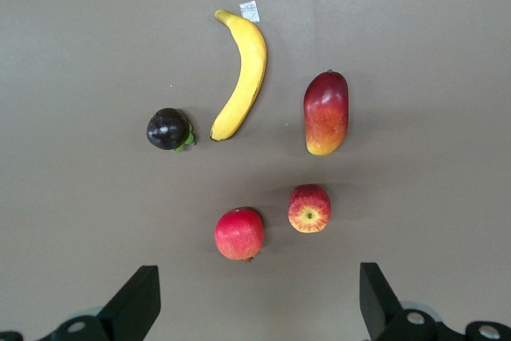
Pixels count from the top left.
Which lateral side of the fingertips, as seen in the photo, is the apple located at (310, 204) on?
right
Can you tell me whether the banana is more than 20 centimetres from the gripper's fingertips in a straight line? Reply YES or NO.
YES
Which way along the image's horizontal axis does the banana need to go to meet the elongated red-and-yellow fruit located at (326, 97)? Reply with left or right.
right
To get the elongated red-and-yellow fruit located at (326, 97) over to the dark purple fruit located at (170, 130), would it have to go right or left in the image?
left
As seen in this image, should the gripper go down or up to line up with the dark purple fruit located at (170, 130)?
up
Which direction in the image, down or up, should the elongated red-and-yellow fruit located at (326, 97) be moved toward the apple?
down
